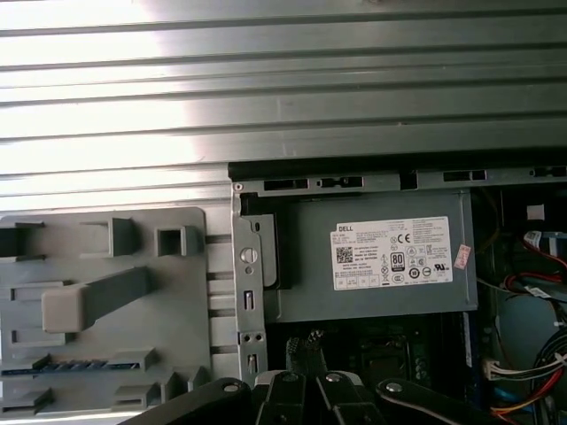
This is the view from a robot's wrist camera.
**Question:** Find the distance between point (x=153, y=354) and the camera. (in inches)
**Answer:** Somewhere near 14.5 inches.

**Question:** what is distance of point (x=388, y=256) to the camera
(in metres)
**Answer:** The camera is 0.225 metres from point (x=388, y=256).

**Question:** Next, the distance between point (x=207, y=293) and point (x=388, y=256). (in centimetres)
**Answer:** About 22.0 centimetres apart.

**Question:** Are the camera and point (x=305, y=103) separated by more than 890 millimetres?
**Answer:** nope

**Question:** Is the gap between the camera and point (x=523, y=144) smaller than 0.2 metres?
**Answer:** nope

